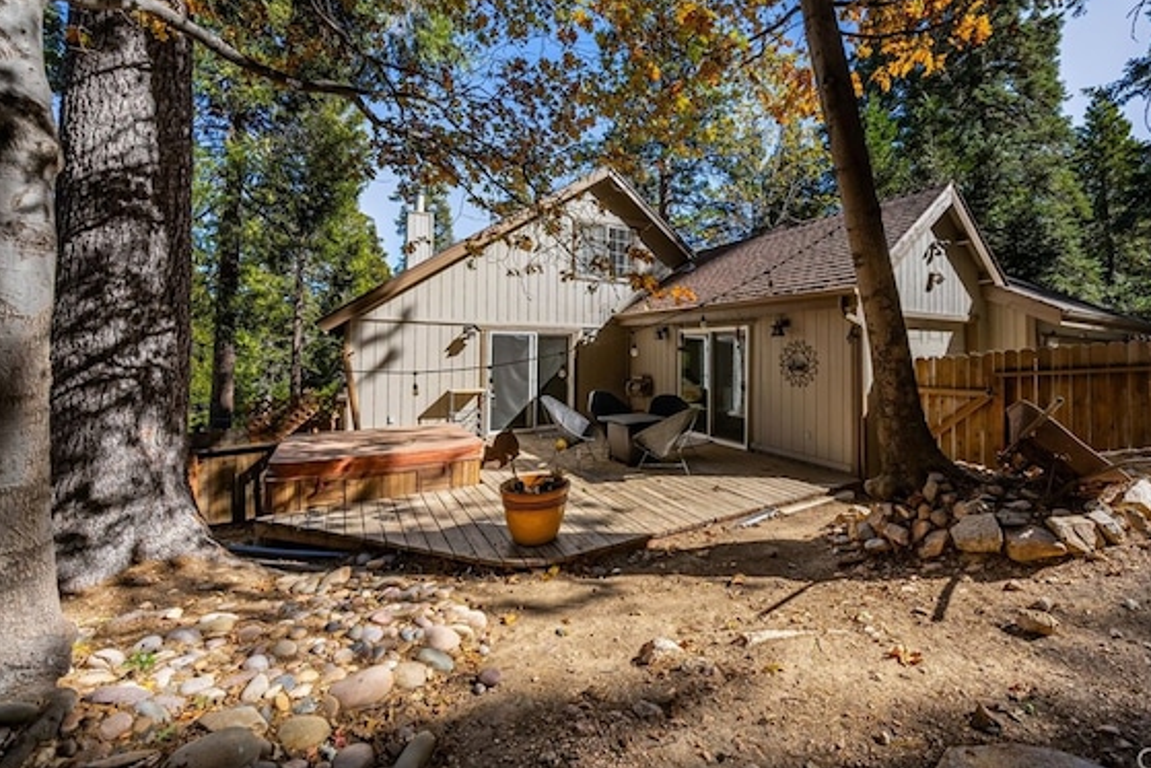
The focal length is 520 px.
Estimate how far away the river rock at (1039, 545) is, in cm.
332.2
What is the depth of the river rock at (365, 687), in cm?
236.3
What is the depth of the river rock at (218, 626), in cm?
290.2
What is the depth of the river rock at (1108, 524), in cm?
329.5
